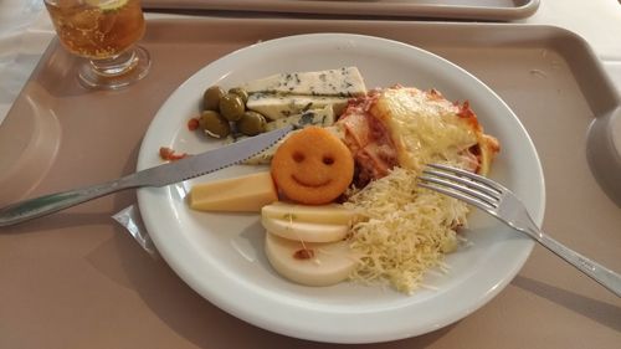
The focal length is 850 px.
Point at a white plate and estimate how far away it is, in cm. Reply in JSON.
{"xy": [242, 235], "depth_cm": 53.8}
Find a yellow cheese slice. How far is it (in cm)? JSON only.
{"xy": [235, 194], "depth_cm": 54.1}
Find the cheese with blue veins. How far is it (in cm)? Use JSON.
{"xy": [312, 83], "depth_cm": 63.0}
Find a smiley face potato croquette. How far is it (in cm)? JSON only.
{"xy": [313, 167], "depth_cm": 54.2}
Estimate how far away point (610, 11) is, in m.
0.776
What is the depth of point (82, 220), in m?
0.551
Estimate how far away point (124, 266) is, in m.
0.526
